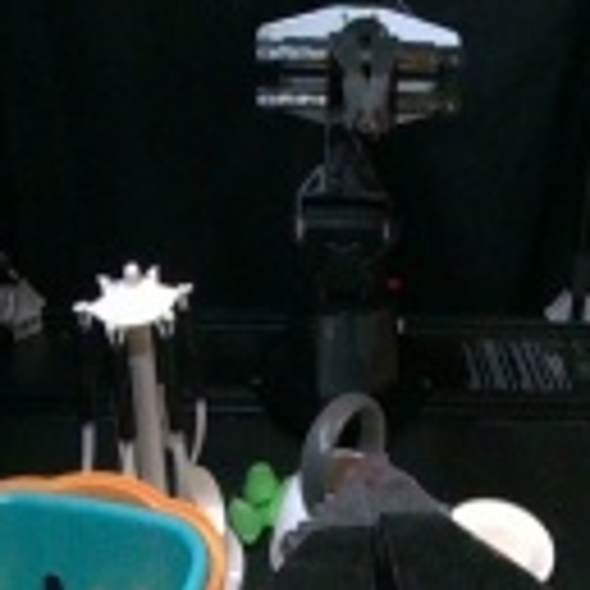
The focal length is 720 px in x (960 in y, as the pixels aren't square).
Please tell me whether the spot at pixel 20,441 or the spot at pixel 235,66 is farther from the camera. Reply in plain English.
Answer:
The spot at pixel 235,66 is farther.
If I'm looking through this camera, how far away is the spot at pixel 496,34? Report lengths in mm. Reply in plain English.
Answer:
I'd estimate 886mm.
Give me the depth of the spot at pixel 153,386. Report lengths in mm. Reply in plain English.
Answer:
I'd estimate 518mm.
In this picture, how far from the camera is the spot at pixel 130,578? Report lengths in mm. Reply in plain English.
Answer:
449mm or so.
Is the spot at pixel 432,372 nearer the camera than the spot at pixel 121,217, or is it the reverse? Reply in plain English.
Answer:
The spot at pixel 432,372.
What is the distance between the spot at pixel 20,441 and the spot at pixel 432,372, measured point to point? Report lengths in mm. Reply in plain English.
Answer:
455mm or so.
Please determine how far apart the spot at pixel 235,66 and the spot at pixel 496,34 are. Report lengths in mm. Reply in plain English.
Answer:
~322mm
